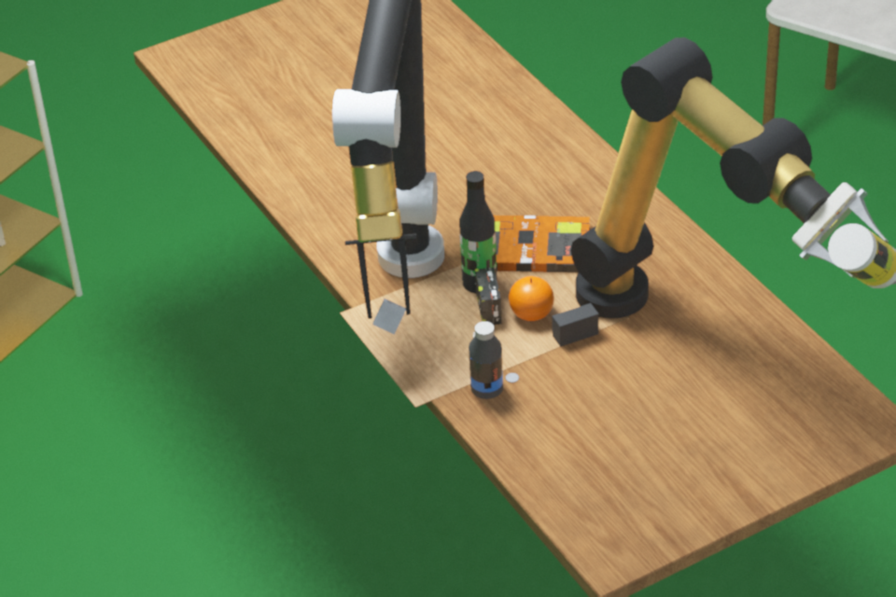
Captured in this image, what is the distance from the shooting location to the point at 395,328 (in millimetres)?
3435

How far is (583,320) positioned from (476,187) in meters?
0.282

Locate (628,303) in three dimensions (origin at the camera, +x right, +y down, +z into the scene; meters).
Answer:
(0.301, 0.009, 3.569)

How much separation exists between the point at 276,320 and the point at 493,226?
1542mm

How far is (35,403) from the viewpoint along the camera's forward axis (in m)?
4.854

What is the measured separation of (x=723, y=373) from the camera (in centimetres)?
347.9

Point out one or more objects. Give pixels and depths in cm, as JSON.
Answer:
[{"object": "bottle", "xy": [863, 256], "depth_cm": 301.2}, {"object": "block", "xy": [389, 316], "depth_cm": 343.1}]

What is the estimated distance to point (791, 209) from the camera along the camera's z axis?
316.4cm

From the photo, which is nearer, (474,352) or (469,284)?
(474,352)

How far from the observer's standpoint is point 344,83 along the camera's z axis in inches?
162.89

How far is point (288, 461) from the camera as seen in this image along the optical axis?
15.354 feet

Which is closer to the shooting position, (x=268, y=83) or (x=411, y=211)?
(x=411, y=211)

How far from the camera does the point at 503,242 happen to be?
3721mm

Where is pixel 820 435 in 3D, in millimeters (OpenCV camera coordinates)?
(586, 215, 3364)

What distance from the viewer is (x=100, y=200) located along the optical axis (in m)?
5.407

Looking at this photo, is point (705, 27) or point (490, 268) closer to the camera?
point (490, 268)

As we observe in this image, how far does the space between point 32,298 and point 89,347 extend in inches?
9.18

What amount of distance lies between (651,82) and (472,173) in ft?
1.458
